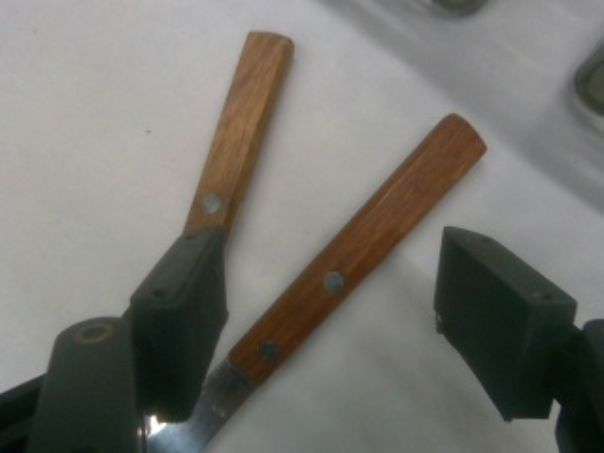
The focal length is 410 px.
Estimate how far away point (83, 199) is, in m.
0.14
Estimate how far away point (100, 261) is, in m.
0.14
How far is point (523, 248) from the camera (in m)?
0.12
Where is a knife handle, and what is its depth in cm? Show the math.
Location: (452, 148)
Opposite edges: (241, 375), (471, 127)
Size in the image = √((471 − 241)² + (375 − 127)²) = 338 px
True size ≈ 9.8 cm
Distance from the camera = focal length × true size ÷ size in the image = 410 × 9.8 ÷ 338 = 11.9 cm
